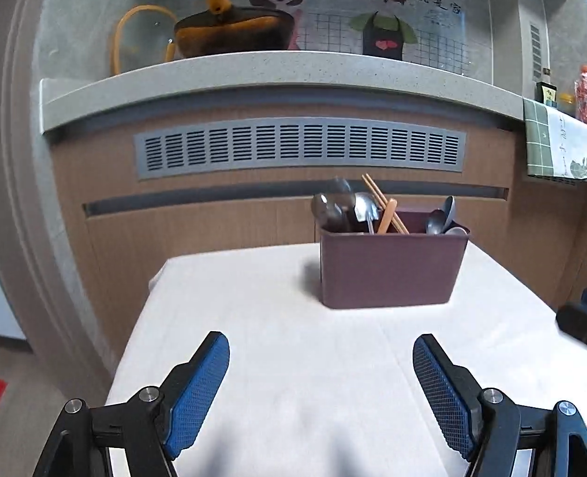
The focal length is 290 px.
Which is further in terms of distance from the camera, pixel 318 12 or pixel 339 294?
pixel 318 12

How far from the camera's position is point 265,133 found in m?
0.43

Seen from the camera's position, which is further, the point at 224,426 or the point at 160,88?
the point at 160,88

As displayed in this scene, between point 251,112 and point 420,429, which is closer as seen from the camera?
point 420,429

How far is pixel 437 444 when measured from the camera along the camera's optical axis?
0.17 m

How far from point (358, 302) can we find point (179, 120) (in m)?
0.39

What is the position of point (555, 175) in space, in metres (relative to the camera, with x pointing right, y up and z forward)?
(0.571, 0.156, 0.428)

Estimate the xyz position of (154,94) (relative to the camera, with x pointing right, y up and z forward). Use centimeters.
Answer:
(-21.6, 22.2, 36.5)

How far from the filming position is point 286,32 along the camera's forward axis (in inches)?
22.40

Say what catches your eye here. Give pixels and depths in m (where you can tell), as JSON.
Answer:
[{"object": "kitchen counter", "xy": [272, 75], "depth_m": 0.377}, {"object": "orange-handled pan", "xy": [225, 31], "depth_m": 0.486}, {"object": "white table", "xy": [272, 363], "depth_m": 0.272}, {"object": "maroon utensil box", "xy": [391, 267], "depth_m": 0.319}, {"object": "green checked cloth", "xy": [567, 143]}]

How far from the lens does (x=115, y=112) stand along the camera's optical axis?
388mm

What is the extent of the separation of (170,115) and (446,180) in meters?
0.51

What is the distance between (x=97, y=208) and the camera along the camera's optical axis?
456 mm

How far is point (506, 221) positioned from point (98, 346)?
3.232 ft

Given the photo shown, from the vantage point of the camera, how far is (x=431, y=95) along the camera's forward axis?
402 millimetres

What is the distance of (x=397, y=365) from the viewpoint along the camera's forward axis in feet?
0.84

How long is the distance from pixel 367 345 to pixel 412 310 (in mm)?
90

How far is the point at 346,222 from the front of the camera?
353 mm
